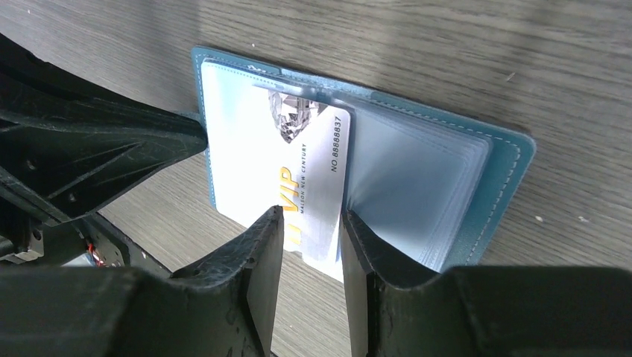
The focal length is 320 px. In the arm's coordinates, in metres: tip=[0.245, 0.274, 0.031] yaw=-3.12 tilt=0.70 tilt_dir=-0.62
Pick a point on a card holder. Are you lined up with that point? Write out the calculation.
Card holder: pixel (437, 163)
Spot straight below the gripper: (320, 208)
Error right in the picture: about 0.049 m
Error up in the picture: about 0.035 m
Picture right, in the arm's axes = (cos(yaw), sin(yaw)) = (cos(-3.12), sin(-3.12)) = (-1.000, -0.022)
Picture up, in the arm's axes = (-sin(yaw), cos(yaw)) = (0.022, -1.000)
Move = error right * picture right + error up * picture up = 0.049 * (-1.000, -0.022) + 0.035 * (0.022, -1.000) = (-0.048, -0.036) m
New position = tip + move = (0.245, 0.274) + (-0.048, -0.036) = (0.197, 0.238) m
Distance to move = sqrt((-0.048)^2 + (-0.036)^2) = 0.060 m
Lined up (within 0.02 m)? 0.060 >= 0.02, so no
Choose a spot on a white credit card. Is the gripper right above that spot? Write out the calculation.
White credit card: pixel (277, 133)
Spot straight below the gripper: (320, 208)
Error right in the picture: about -0.024 m
Error up in the picture: about 0.033 m
Picture right, in the arm's axes = (cos(yaw), sin(yaw)) = (cos(-3.12), sin(-3.12)) = (-1.000, -0.022)
Picture up, in the arm's axes = (-sin(yaw), cos(yaw)) = (0.022, -1.000)
Move = error right * picture right + error up * picture up = -0.024 * (-1.000, -0.022) + 0.033 * (0.022, -1.000) = (0.025, -0.032) m
New position = tip + move = (0.245, 0.274) + (0.025, -0.032) = (0.270, 0.242) m
Distance to move = sqrt(0.025^2 + (-0.032)^2) = 0.041 m
Lined up (within 0.02 m)? 0.041 >= 0.02, so no
